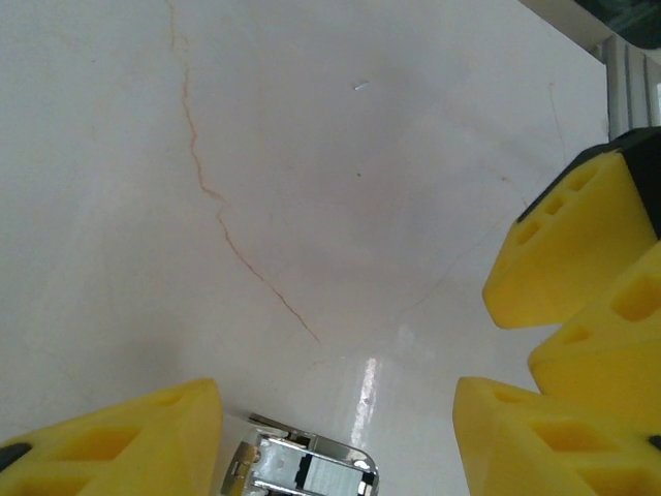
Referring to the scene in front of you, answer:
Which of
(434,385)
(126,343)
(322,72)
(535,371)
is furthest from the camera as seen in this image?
(322,72)

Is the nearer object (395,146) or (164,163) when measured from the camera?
(164,163)

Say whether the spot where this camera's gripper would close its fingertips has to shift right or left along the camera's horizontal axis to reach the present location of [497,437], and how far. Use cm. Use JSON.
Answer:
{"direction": "right", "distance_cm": 2.7}

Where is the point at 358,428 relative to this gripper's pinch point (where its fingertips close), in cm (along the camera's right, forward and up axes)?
(1.1, 9.2, -4.8)

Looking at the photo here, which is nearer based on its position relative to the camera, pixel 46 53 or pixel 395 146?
pixel 46 53

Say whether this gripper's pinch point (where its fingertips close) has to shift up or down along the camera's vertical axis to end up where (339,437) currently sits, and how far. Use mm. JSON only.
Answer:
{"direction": "down", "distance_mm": 50}

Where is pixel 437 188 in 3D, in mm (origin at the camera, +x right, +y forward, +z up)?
(64, 245, 35)

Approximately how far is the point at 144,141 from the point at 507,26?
299 mm

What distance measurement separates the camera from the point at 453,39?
29.0cm

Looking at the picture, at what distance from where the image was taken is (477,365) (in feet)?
0.733

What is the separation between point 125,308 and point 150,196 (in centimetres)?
4.8

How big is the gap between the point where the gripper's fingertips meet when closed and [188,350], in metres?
0.092

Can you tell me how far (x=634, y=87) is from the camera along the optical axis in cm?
38.6

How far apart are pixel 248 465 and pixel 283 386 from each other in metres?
0.039

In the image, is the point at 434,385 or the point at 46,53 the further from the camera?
the point at 434,385

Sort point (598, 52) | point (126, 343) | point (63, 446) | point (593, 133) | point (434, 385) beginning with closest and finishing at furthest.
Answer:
point (63, 446) → point (126, 343) → point (434, 385) → point (593, 133) → point (598, 52)

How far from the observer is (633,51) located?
0.405 m

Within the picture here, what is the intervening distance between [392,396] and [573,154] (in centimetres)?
24.8

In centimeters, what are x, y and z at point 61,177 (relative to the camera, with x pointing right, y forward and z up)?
(-10.7, 16.0, 2.8)

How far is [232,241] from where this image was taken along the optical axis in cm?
18.3

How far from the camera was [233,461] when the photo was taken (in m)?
0.146

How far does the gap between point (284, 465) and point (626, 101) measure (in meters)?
0.425

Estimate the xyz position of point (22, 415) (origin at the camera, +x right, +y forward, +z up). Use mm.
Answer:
(-105, 136, -57)

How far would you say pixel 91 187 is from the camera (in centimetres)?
16.3

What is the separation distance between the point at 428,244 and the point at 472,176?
2.53 inches

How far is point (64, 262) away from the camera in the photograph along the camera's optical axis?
0.153 metres

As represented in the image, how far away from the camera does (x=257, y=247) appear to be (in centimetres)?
18.7
